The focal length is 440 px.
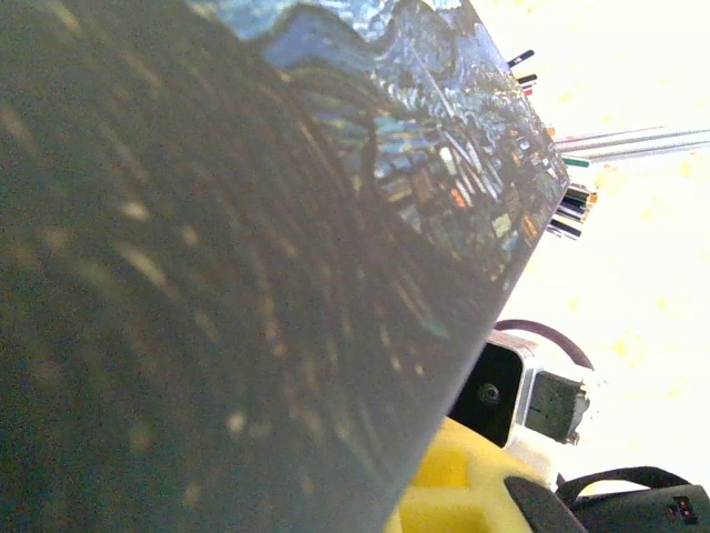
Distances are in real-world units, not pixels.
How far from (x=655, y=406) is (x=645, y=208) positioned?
315 millimetres

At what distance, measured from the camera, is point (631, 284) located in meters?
0.695

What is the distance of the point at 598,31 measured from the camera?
535 millimetres

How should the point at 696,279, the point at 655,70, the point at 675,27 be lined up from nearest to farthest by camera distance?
the point at 675,27
the point at 655,70
the point at 696,279

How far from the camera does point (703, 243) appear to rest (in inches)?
26.44

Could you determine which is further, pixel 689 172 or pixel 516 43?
pixel 689 172

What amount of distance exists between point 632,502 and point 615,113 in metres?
0.660

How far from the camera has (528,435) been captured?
0.549 feet

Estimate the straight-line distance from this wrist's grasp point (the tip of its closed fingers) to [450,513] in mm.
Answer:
37

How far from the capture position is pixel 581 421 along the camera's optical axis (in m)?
0.159

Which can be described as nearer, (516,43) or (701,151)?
(516,43)

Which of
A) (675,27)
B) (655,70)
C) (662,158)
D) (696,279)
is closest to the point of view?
(675,27)

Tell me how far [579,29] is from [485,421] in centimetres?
55.4

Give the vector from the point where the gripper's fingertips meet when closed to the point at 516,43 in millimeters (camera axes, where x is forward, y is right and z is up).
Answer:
(465, 214, 323)

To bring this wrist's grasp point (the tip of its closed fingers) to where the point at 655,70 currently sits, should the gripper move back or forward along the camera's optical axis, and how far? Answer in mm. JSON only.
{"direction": "forward", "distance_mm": 500}

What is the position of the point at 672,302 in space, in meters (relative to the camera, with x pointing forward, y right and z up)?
(0.668, 0.500, -0.054)

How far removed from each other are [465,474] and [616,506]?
0.194m

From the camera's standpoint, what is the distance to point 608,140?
732 mm

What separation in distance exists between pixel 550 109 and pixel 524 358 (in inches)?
25.36

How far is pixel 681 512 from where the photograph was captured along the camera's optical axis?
0.196 metres

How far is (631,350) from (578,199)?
53.1 centimetres

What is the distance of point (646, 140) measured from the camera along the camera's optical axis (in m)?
0.716

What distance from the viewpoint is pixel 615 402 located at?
26.11 inches

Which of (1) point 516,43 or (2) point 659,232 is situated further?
(2) point 659,232

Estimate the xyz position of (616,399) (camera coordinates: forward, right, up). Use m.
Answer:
(0.663, 0.409, -0.202)

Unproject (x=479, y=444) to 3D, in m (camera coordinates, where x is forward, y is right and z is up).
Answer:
(0.074, 0.022, -0.030)

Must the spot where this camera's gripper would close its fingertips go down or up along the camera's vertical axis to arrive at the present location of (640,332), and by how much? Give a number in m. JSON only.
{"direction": "down", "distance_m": 0.067}
